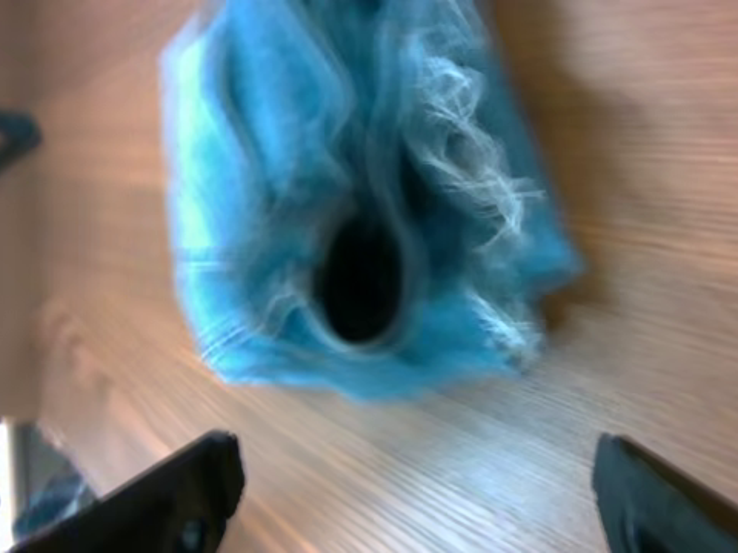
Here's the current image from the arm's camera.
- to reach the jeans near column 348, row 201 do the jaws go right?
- no
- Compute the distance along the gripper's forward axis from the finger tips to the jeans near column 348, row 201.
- 11.1 centimetres
